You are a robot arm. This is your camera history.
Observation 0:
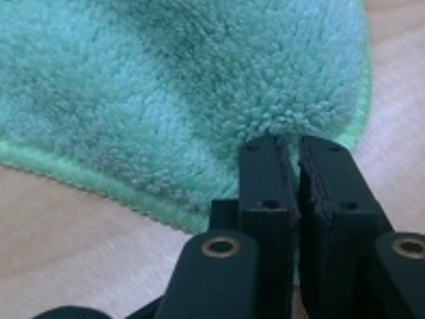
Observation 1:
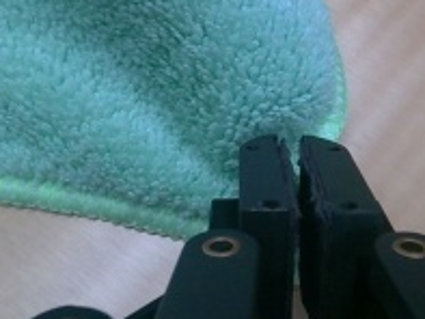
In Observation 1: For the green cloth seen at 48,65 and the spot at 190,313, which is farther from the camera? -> The green cloth seen at 48,65.
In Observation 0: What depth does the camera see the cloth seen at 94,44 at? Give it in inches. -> 4.4 inches.
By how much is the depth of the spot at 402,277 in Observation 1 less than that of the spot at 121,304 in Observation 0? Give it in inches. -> 1.6 inches.
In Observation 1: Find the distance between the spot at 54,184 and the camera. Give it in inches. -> 4.7 inches.
